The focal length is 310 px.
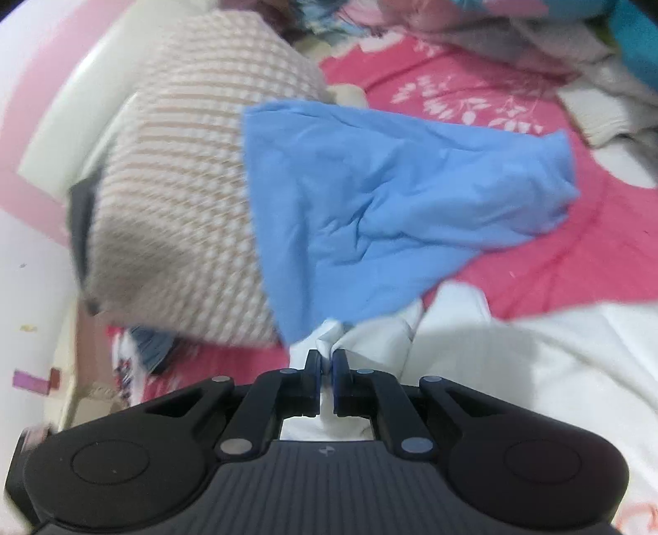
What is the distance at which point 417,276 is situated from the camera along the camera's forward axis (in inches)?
8.69

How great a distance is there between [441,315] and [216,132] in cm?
21.6

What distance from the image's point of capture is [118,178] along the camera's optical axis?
0.674ft

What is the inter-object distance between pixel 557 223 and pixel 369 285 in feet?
0.509

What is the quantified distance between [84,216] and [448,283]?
23.64 inches

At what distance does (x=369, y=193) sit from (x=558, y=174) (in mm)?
147

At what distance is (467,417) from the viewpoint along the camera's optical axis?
0.209ft

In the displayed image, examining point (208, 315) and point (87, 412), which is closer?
point (208, 315)

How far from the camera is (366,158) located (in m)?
0.225

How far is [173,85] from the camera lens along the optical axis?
0.196m

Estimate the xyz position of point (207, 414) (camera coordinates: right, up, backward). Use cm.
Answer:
(-3.1, -3.7, -6.8)

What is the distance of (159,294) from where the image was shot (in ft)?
0.753

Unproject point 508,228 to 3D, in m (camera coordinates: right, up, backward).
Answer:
(0.130, 0.029, -0.195)

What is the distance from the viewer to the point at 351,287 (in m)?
0.240

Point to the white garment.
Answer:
[517, 364]

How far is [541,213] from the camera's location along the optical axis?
0.592 feet

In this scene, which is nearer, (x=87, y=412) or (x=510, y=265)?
(x=510, y=265)

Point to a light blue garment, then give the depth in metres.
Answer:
(392, 206), 0.222 metres
